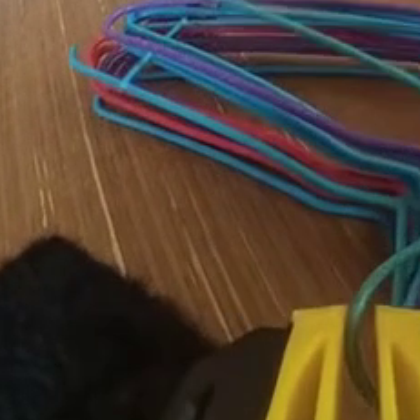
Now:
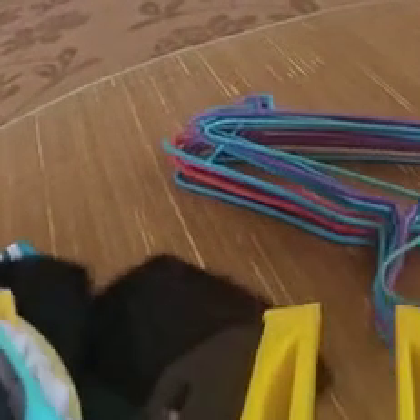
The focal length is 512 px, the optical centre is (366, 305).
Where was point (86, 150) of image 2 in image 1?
out of view
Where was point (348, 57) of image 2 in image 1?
out of view
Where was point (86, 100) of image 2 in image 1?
[9, 2]
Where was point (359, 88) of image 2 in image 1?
out of view
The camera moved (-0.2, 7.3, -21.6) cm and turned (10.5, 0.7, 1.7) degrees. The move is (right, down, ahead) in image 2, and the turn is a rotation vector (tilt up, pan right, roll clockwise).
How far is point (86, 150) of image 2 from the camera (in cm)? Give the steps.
In image 1: out of view, so can't triangulate
Estimated depth ≈ 71.6 cm
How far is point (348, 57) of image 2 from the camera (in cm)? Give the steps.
In image 1: out of view, so can't triangulate
Estimated depth ≈ 85.4 cm
